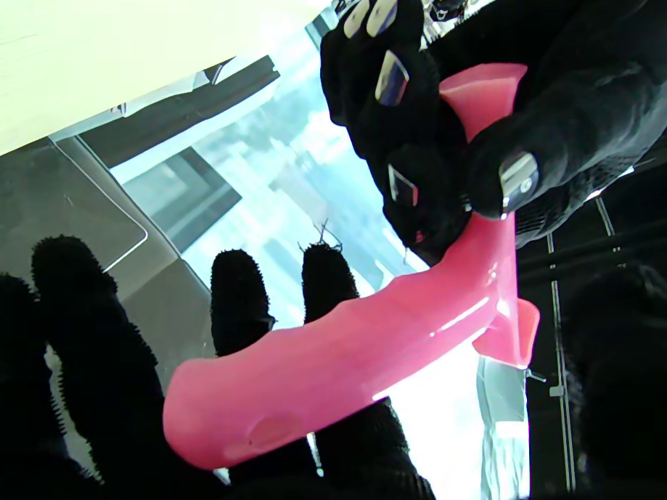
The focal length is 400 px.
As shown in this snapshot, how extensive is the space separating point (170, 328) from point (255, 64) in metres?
0.659

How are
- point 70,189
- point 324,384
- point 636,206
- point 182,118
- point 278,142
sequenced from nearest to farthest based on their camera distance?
point 324,384
point 70,189
point 182,118
point 278,142
point 636,206

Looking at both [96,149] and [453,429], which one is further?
[453,429]

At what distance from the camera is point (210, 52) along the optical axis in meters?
0.553

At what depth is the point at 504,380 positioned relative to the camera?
1.094 meters

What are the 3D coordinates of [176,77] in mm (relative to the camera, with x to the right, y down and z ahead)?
(-219, -240, 535)

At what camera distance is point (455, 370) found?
0.947 m

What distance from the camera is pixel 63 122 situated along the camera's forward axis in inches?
15.36

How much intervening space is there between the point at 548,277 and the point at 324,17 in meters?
3.042

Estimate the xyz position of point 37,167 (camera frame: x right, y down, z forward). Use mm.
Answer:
(-357, -99, 445)

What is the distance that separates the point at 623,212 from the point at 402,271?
3.244 meters

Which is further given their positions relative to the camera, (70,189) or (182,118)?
(182,118)

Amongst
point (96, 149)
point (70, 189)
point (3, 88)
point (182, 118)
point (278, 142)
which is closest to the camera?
point (3, 88)

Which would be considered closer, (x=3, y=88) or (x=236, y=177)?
(x=3, y=88)

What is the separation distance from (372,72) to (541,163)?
0.198 ft

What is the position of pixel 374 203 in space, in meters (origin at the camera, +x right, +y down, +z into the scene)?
(0.100, -0.115, 1.008)

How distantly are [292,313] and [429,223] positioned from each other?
0.527 m

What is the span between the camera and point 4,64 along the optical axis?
245 mm

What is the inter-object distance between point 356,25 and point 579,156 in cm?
8.0

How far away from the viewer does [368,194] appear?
3.321 feet

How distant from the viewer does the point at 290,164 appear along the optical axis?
2.713 feet

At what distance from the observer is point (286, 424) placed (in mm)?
81

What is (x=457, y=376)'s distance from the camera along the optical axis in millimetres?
939
